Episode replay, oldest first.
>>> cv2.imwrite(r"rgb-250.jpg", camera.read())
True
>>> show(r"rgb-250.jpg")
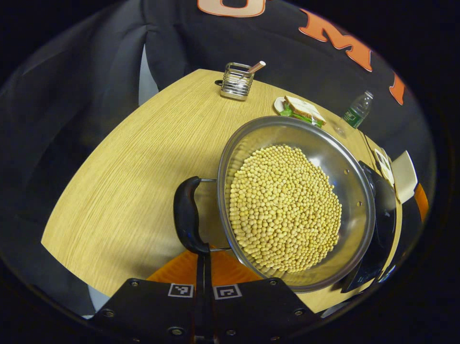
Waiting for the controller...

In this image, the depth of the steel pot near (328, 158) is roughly 249 millimeters.
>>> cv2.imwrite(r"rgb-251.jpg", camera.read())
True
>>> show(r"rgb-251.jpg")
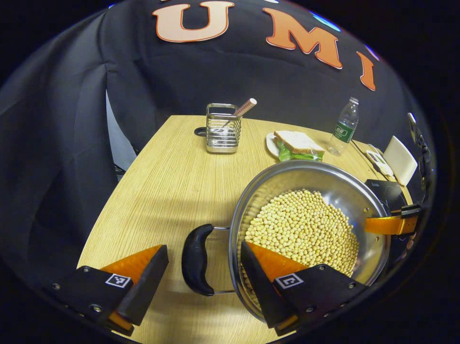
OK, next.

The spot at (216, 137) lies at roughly 330 millimeters from the camera.
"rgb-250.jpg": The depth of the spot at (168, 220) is 171 millimeters.
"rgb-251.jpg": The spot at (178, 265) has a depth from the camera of 148 millimeters.
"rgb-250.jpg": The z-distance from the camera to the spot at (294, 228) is 186 millimeters.
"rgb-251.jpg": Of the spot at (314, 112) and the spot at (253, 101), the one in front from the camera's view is the spot at (253, 101).
